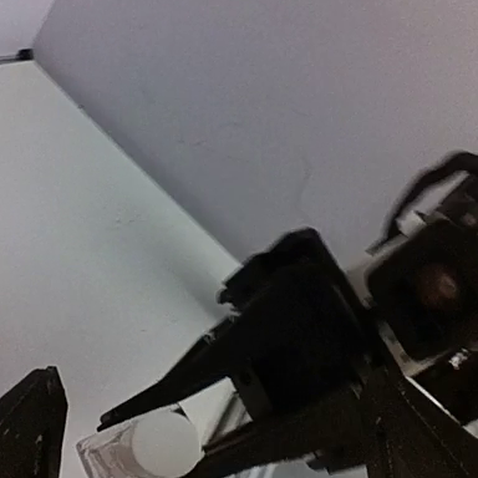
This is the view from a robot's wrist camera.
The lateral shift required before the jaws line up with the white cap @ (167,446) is 15 mm left.
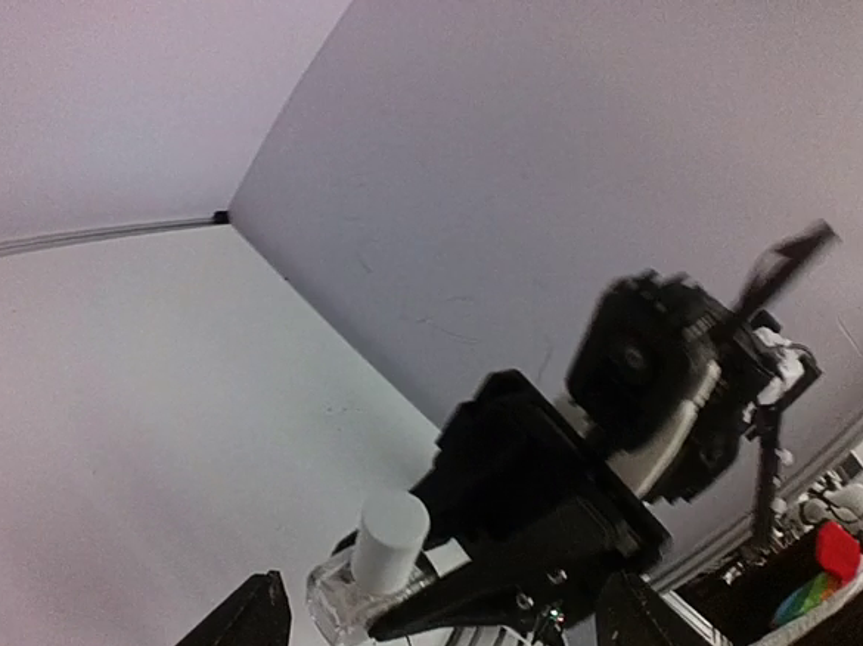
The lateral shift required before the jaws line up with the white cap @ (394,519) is 15 mm left.
